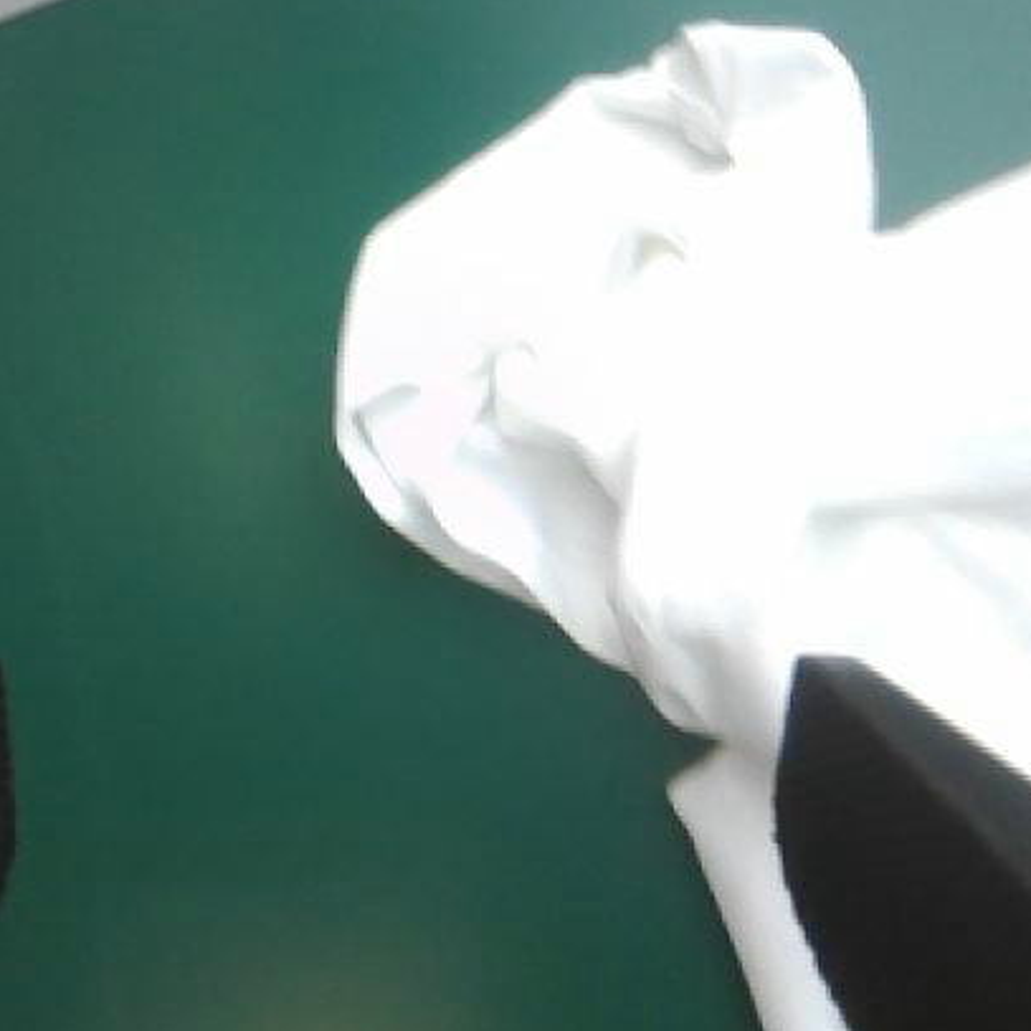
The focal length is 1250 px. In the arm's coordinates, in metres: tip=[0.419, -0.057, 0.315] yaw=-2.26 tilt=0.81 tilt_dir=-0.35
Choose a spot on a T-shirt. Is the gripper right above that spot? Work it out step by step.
T-shirt: at (702, 376)
Going straight down, the gripper lands at: (710, 850)
Gap right in the picture ~ 0.015 m
Gap up in the picture ~ 0.131 m
Picture right, in the arm's axes = (cos(yaw), sin(yaw)) = (cos(-2.26), sin(-2.26)) = (-0.636, -0.772)
Picture up, in the arm's axes = (-sin(yaw), cos(yaw)) = (0.772, -0.636)
Move = gap right * picture right + gap up * picture up = 0.015 * (-0.636, -0.772) + 0.131 * (0.772, -0.636) = (0.092, -0.095) m
Goal = tip + move = (0.419, -0.057) + (0.092, -0.095) = (0.511, -0.152) m
Length of the move = sqrt(0.092**2 + (-0.095)**2) = 0.132 m
Lined up (within 0.02 m)? 0.132 >= 0.02, so no
